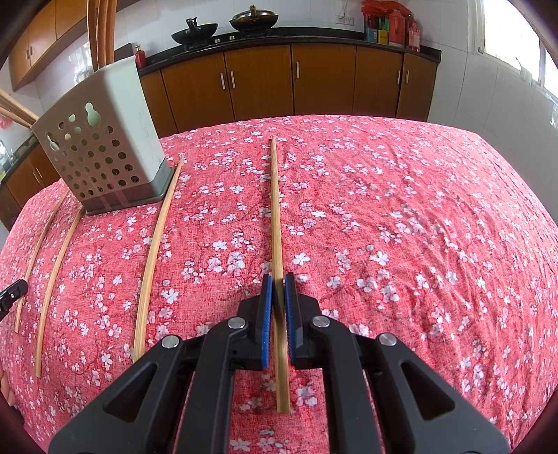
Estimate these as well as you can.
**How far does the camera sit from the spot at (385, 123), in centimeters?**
29 centimeters.

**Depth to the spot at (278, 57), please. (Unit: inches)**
37 inches.

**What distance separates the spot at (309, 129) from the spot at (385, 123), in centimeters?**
14 centimeters.

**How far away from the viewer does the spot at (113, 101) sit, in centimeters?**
11 centimeters.

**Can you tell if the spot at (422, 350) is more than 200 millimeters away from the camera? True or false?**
False.

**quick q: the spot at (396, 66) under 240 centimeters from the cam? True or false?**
True.

